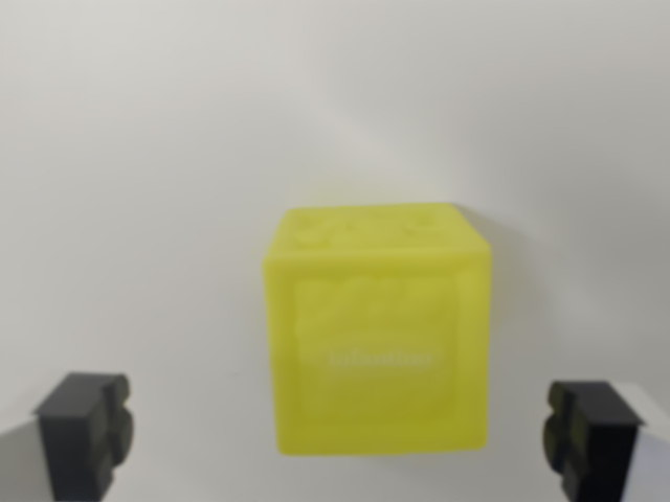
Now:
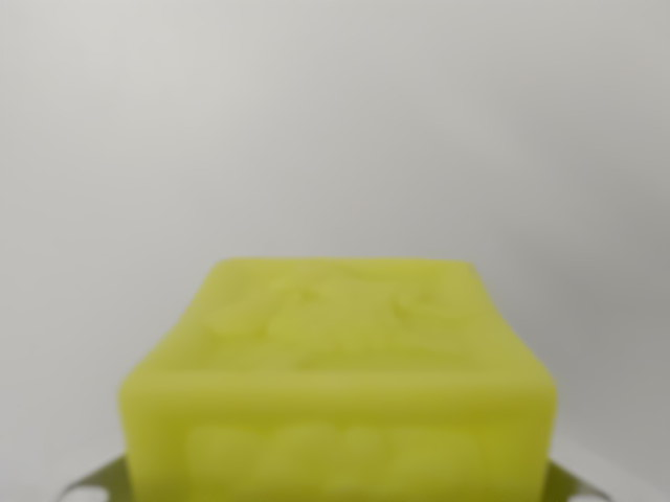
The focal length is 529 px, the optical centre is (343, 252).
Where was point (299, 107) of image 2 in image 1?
[284, 115]
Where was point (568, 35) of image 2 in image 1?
out of view
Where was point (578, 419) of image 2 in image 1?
out of view
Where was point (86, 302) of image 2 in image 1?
out of view
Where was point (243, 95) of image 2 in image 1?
[169, 97]
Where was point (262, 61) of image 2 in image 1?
[202, 25]
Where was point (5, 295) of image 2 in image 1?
out of view
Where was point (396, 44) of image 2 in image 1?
out of view
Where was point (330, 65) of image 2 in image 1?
[342, 27]
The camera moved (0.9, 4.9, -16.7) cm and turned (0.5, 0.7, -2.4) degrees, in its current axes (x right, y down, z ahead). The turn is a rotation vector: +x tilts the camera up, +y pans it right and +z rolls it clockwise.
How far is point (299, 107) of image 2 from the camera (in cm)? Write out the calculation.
Match in image 1: (284, 115)
Lens distortion: small
Corrected for the turn = (284, 115) rotated by (-0.5, -0.7, 2.4) degrees = (283, 117)
Disparity in x = 283 − 299 = -16 px
Pixels from centre = 283 − 343 = -60 px
Depth = (focal length × move right − pixels from centre × move ahead) ÷ disparity = (529 × 0.9 − (-60) × (-16.7)) ÷ (-16) = (476.1 − 1002) ÷ (-16) = -525.9 ÷ (-16) = 32.9 cm
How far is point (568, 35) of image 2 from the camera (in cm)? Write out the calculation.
Match in image 1: out of view, so can't triangulate
Estimated depth ≈ 32.3 cm
